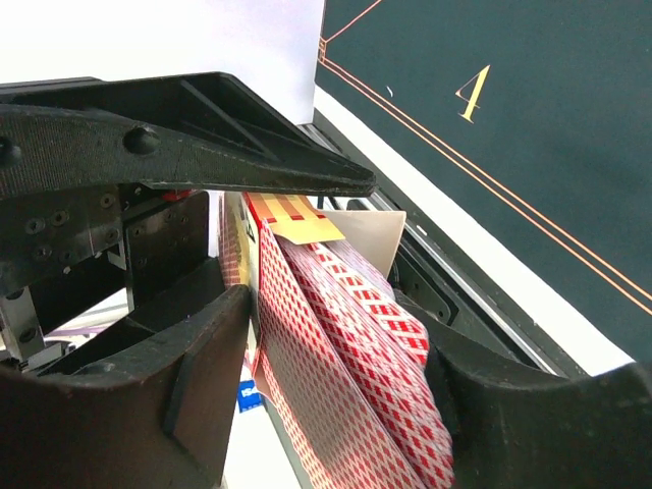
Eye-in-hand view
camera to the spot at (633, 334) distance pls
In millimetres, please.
About 243 mm.
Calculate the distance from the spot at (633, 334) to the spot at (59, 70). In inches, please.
About 23.3 in.
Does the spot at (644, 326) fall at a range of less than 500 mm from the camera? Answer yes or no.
Yes.
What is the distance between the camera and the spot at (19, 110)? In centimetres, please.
About 9.6 cm.
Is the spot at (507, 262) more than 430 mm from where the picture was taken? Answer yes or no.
No.
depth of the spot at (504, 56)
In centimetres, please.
About 28.5 cm.
